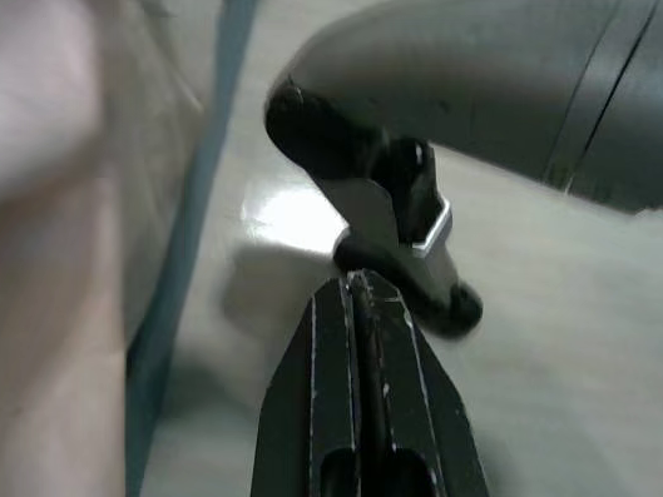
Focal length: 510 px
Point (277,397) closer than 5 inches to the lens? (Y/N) Y
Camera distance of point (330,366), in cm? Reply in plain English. From where the picture was taken, point (330,366) is about 7.6 centimetres away.
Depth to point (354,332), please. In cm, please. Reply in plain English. The estimated depth of point (354,332) from the camera is 8.7 centimetres.
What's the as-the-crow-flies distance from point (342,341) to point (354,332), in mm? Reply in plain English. The estimated distance from point (354,332) to point (342,341) is 6 millimetres.
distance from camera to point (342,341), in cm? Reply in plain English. Point (342,341) appears at a camera distance of 8.1 centimetres.
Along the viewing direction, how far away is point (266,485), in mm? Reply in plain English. Relative to the camera, point (266,485) sits at a depth of 65 millimetres.
